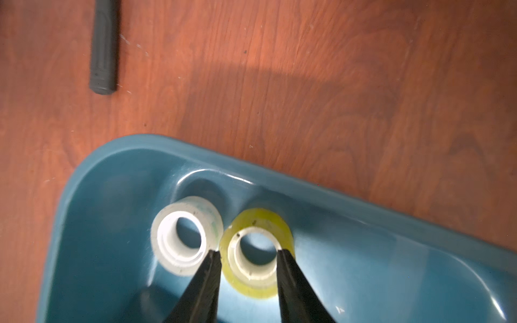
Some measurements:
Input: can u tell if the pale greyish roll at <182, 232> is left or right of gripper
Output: Left
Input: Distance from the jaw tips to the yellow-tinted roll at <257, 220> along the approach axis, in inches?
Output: Approx. 0.8 inches
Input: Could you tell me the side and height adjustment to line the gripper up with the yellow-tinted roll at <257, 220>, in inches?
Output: Right 0.1 inches, up 0.3 inches
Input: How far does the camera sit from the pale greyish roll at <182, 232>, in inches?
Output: Approx. 5.4 inches
